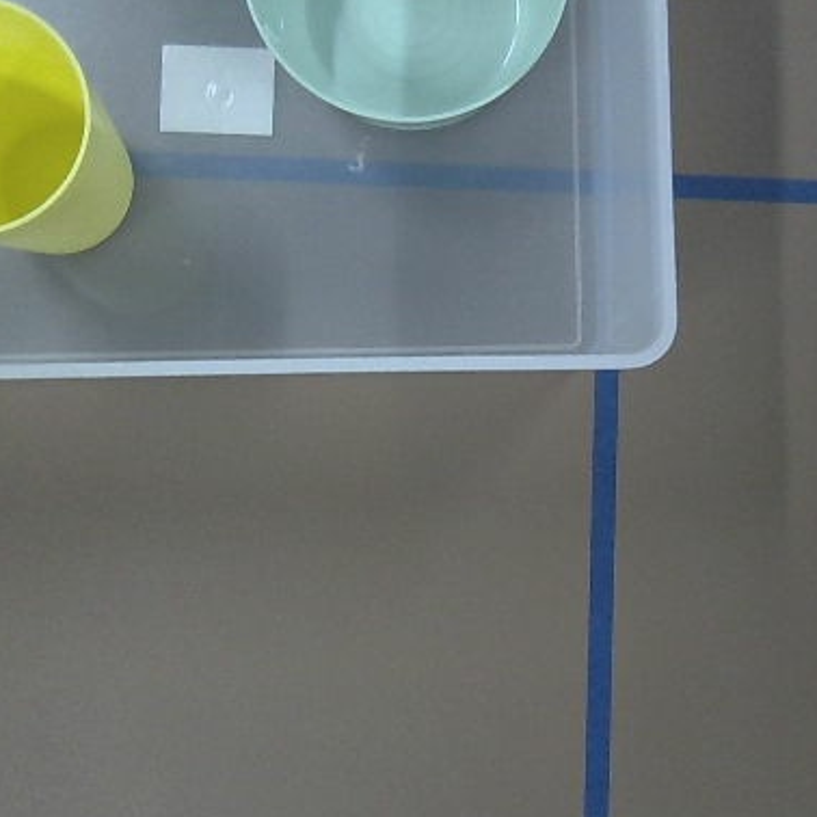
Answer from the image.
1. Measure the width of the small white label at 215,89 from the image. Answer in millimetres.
About 45 mm.
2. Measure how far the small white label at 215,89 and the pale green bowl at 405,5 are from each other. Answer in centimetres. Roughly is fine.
About 8 cm.
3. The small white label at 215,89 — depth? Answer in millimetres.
About 405 mm.
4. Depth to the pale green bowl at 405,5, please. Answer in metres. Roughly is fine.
About 0.41 m.
